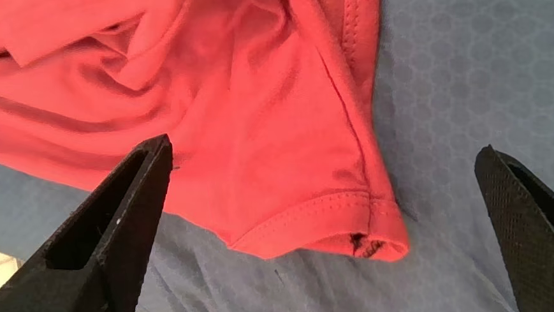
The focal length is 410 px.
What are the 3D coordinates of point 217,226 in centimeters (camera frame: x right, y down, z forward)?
(-2.6, 3.1, 17.8)

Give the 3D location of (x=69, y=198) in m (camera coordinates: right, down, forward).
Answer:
(-0.140, 0.029, 0.280)

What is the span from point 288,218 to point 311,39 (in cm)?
6.4

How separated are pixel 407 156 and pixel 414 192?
0.014 meters

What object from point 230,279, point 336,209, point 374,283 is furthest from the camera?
point 230,279

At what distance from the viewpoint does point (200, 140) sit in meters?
0.180

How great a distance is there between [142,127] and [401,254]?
0.132 m

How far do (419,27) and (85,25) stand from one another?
5.50 inches

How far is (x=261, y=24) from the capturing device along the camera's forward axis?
0.152m

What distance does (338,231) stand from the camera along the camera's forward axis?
136 millimetres

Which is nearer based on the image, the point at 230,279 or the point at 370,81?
the point at 370,81

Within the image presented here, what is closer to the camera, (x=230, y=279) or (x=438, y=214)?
(x=438, y=214)

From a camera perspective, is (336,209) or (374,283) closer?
(336,209)

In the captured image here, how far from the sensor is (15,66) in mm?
246

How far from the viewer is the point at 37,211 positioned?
307 millimetres

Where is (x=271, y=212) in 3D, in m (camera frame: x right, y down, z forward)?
(-0.002, 0.021, 0.152)

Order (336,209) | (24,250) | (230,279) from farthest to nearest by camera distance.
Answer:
1. (24,250)
2. (230,279)
3. (336,209)

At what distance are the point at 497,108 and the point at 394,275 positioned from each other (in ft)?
0.248

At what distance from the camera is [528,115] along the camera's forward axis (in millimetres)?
134

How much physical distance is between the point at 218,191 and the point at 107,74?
0.093 m

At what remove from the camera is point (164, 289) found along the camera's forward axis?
0.254 m

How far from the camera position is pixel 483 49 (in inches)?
5.38

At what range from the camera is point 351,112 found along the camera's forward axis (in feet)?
0.466
